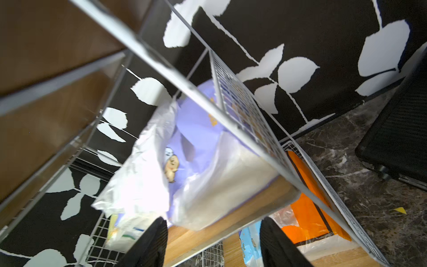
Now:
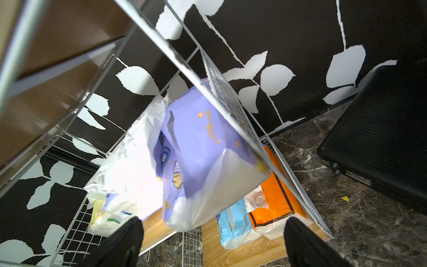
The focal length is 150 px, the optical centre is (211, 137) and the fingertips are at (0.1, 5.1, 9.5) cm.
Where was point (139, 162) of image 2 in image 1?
[150, 179]
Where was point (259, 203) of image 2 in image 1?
[286, 219]
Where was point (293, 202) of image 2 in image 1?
[331, 221]
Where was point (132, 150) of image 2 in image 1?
[141, 165]
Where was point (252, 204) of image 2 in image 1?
[278, 221]
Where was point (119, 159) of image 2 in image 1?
[128, 174]
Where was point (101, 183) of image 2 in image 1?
[110, 201]
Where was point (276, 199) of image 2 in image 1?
[309, 215]
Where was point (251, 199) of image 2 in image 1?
[277, 214]
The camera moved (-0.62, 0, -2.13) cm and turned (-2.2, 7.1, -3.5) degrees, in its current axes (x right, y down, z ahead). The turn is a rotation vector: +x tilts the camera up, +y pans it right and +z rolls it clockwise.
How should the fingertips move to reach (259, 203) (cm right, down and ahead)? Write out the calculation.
In image 1: (286, 219)
Lens distortion: small
Corrected for the turn = (286, 219) rotated by (2.2, -7.1, 3.5) degrees = (258, 211)
Shift in y = 211 - 203 = 8 px, too small to triangulate
Depth: about 28.7 cm
Right of the camera: about 9.2 cm
Down from the camera: about 11.7 cm
Offset = (right, down, depth) - fingertips = (9.2, 11.7, 28.7) - (0.1, 5.1, 9.5) = (9.1, 6.6, 19.2) cm
Between the fingers? no
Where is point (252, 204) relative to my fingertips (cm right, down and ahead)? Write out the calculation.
In image 1: (278, 221)
Lens distortion: small
Corrected for the turn = (278, 221) rotated by (2.2, -7.1, 3.5) degrees = (251, 213)
Shift in y = 213 - 204 = 9 px, too small to triangulate
Depth: about 29.4 cm
Right of the camera: about 8.1 cm
Down from the camera: about 12.3 cm
Offset = (right, down, depth) - fingertips = (8.1, 12.3, 29.4) - (0.1, 5.1, 9.5) = (8.0, 7.2, 19.9) cm
Between the fingers? no
